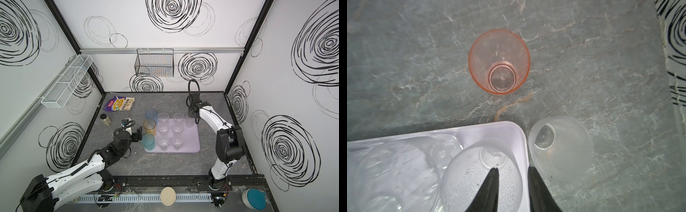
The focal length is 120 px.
**How far is pixel x=642, y=67 from where the picture was taken in m?**
I'd say 0.231 meters.

**How far is pixel x=417, y=143 from where the picture was taken in m?**
I'd say 0.203 meters.

**How far is pixel x=398, y=32 from where the picture was taken in m?**
I'd say 0.215 meters.

**How far is pixel x=381, y=26 from where the picture was taken in m?**
I'd say 0.214 meters.

